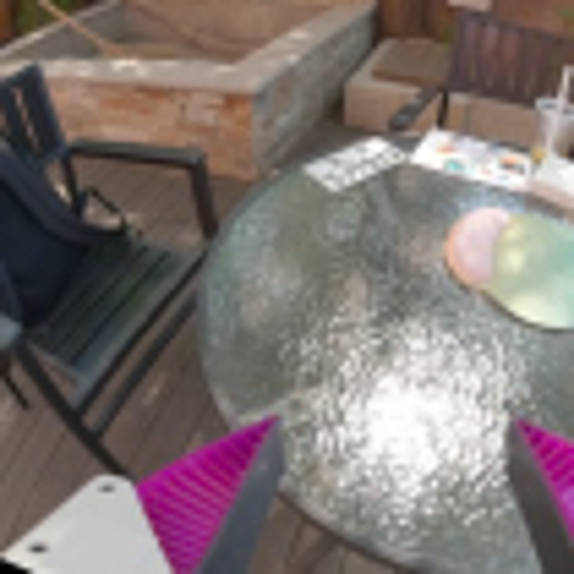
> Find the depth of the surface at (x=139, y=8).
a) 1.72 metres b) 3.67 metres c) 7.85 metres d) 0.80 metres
b
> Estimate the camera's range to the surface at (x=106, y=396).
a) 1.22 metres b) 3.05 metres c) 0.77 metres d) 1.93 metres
a
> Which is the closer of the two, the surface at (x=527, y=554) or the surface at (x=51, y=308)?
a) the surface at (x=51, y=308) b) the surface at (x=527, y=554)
b
